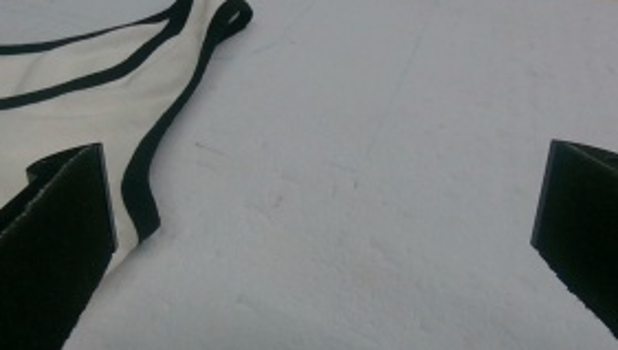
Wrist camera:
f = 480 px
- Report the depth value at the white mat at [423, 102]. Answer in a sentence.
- In camera coordinates, the white mat at [423, 102] has a depth of 22.7 cm.
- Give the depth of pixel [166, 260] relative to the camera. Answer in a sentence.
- Relative to the camera, pixel [166, 260] sits at a depth of 14.9 cm.
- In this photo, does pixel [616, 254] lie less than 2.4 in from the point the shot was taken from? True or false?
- false
